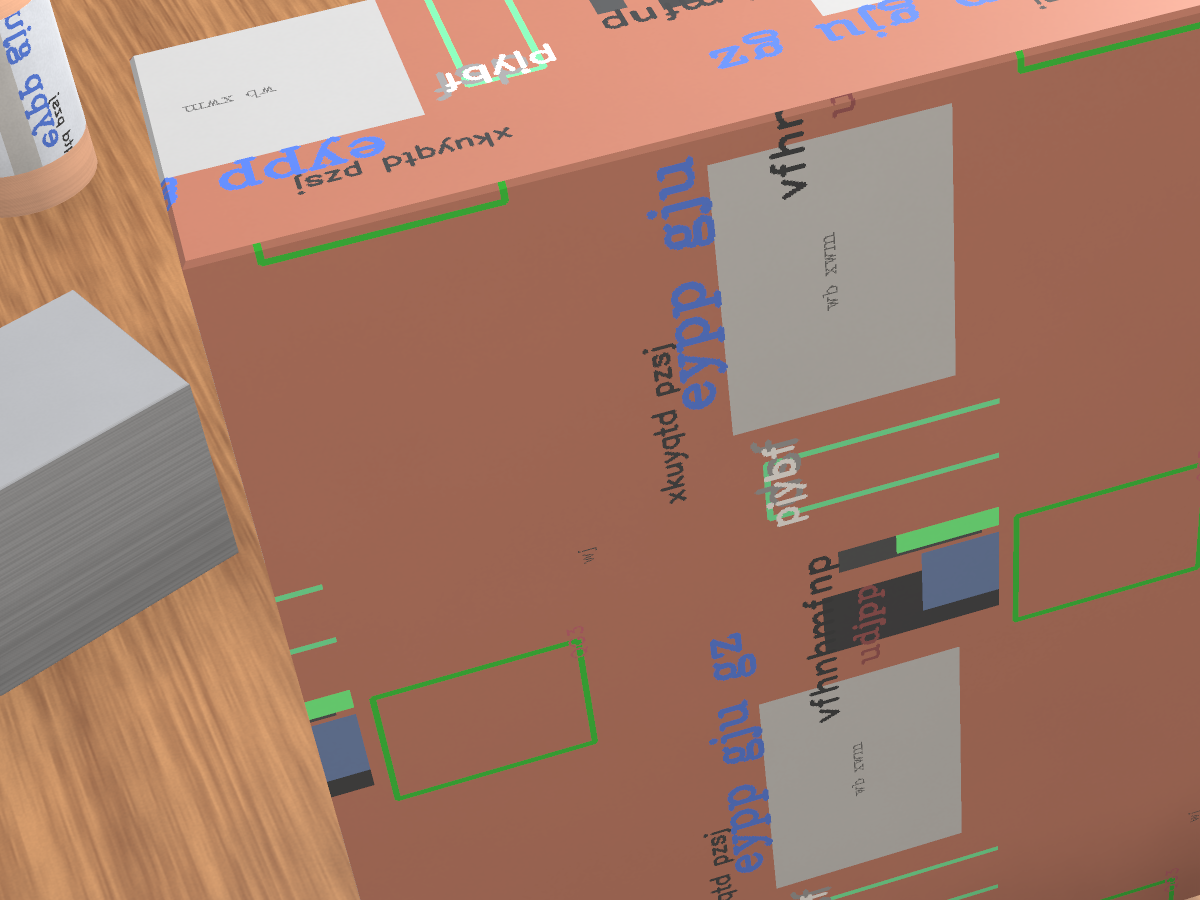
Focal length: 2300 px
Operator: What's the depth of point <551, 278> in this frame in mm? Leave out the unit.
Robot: 335
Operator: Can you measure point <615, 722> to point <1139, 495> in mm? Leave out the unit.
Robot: 99
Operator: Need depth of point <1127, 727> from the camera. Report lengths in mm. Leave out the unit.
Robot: 437
